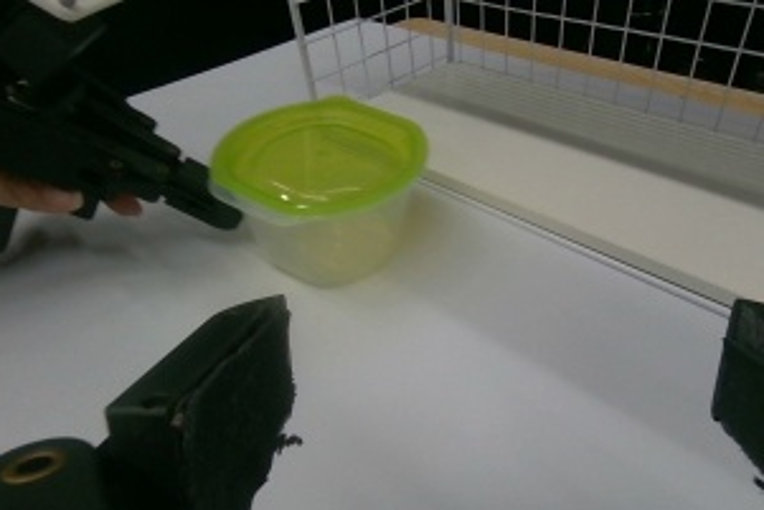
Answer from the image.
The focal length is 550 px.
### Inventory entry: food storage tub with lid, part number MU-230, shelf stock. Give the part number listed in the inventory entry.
MU-230

### Find the depth of the container at <321, 178>. I need it in cm. Tell me briefly.
Close to 31 centimetres.

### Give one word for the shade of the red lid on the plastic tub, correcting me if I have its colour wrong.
Green

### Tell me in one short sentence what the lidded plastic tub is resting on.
The tub is resting on a white surface.

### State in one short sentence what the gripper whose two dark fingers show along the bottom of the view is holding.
It is holding nothing, as its fingers are apart and empty.

